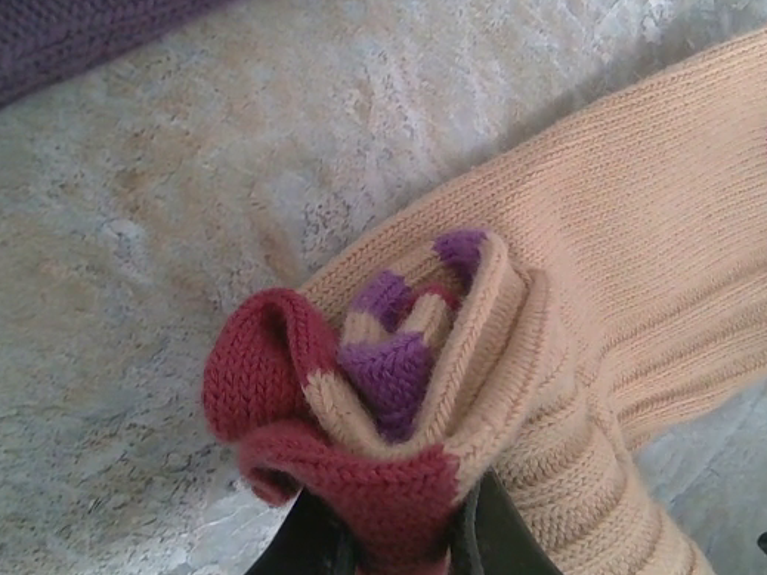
What is the distance between the camera and the beige ribbed fabric sock (millimetres)? No need to be exact.
Answer:
128 mm
What horizontal-and-vertical displacement aligns the gripper with the beige ribbed fabric sock (millimetres)? No need to be exact.
Answer:
60 mm to the right, then 17 mm up
